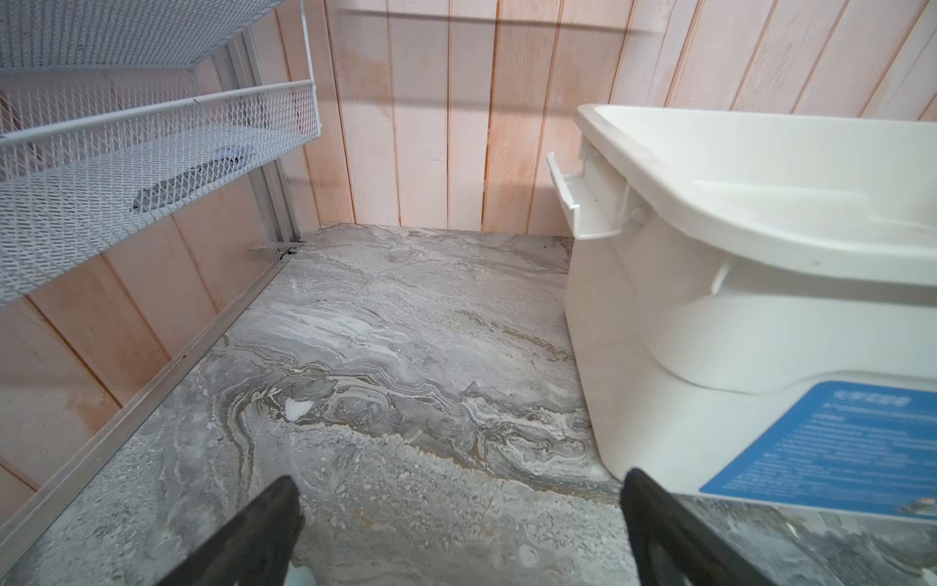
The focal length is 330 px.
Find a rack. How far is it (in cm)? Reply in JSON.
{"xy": [99, 174], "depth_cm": 16.6}
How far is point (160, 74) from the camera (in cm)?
27.4
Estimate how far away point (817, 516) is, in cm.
19.7
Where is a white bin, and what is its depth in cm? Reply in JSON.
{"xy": [753, 283], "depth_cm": 10.3}
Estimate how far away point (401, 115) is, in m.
0.410
